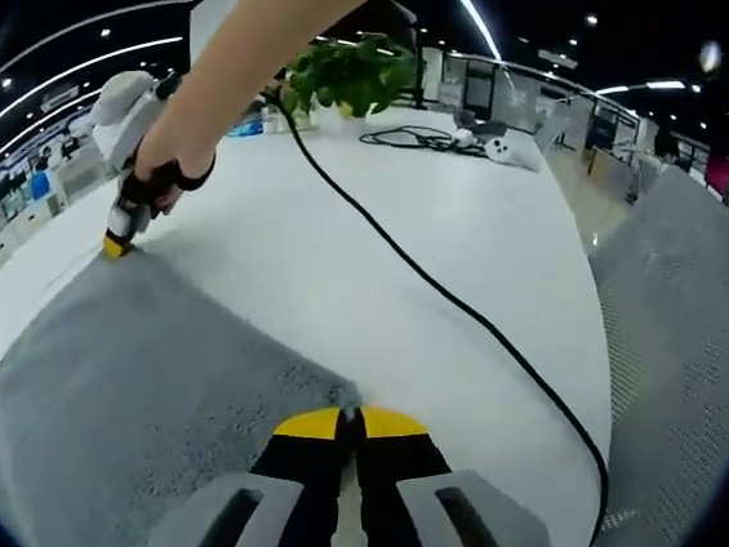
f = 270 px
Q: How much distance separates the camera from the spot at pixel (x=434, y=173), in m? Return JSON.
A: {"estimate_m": 0.404}
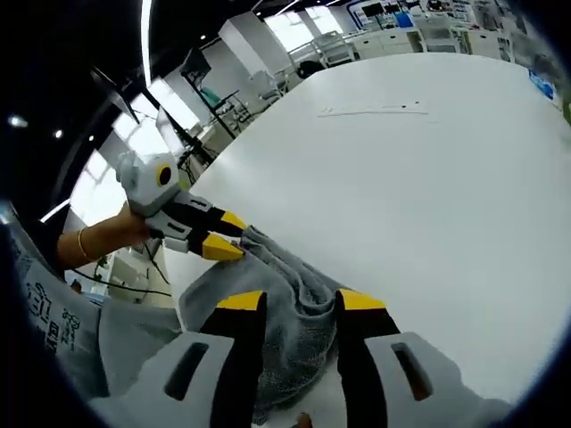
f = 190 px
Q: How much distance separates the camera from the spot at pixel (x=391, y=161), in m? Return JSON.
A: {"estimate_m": 0.240}
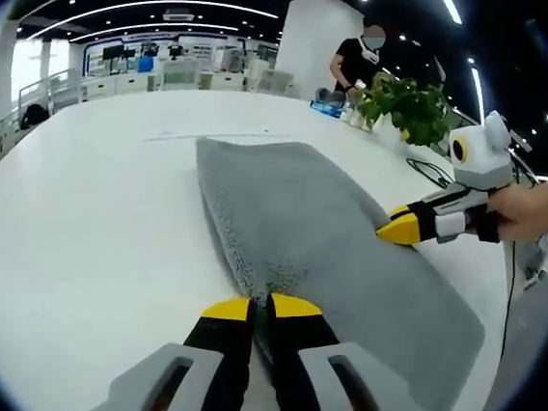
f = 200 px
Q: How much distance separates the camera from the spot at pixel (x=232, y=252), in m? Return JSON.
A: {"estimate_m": 0.135}
